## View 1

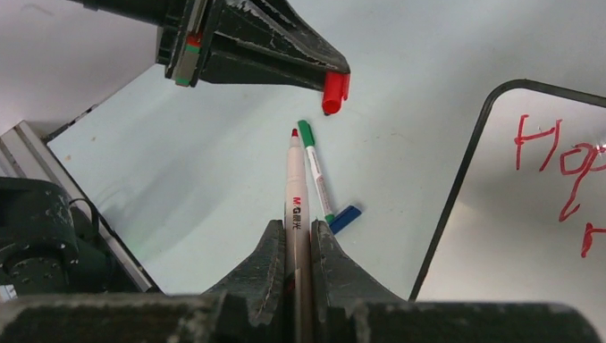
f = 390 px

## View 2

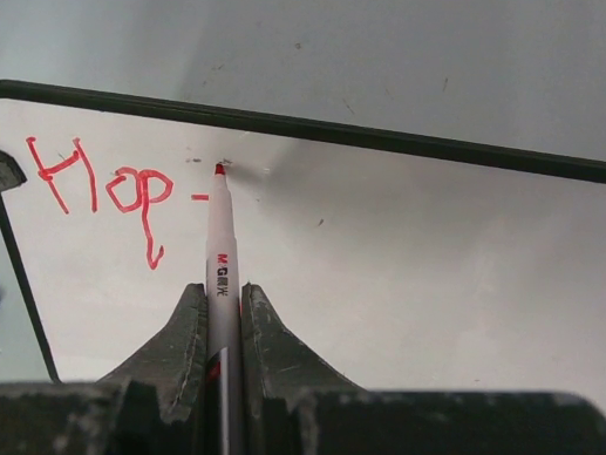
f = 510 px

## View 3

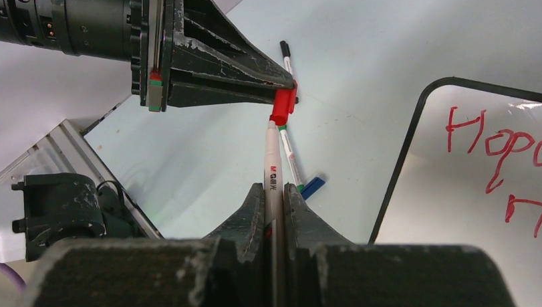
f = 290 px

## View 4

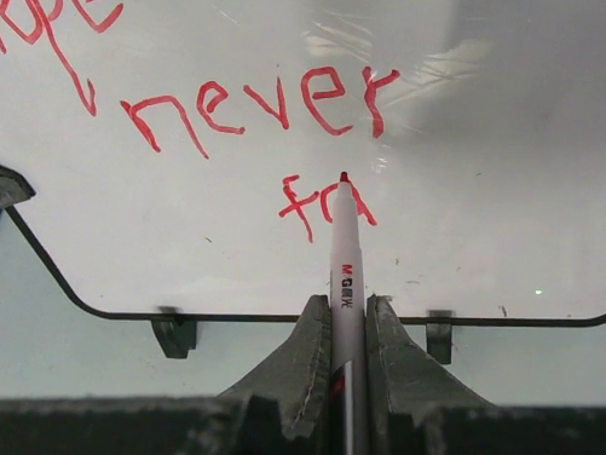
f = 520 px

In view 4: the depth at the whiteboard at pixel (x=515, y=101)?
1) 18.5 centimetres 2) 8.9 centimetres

1) 18.5 centimetres

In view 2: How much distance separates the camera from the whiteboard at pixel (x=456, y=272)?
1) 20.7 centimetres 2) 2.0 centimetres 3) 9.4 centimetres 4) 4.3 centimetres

1) 20.7 centimetres

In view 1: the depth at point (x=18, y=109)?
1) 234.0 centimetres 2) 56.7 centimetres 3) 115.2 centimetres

2) 56.7 centimetres

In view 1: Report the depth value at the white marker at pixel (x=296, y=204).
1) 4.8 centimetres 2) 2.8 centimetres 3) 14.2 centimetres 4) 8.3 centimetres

3) 14.2 centimetres

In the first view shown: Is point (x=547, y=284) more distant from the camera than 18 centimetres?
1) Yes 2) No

1) Yes

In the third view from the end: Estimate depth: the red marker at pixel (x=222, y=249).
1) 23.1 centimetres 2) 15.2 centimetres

2) 15.2 centimetres

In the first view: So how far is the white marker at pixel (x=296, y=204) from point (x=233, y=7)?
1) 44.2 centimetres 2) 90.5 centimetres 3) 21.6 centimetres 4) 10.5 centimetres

4) 10.5 centimetres

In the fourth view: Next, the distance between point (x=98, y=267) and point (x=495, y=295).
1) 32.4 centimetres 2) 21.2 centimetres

2) 21.2 centimetres

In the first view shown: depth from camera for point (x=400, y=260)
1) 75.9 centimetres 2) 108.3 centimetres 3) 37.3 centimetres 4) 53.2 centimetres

3) 37.3 centimetres

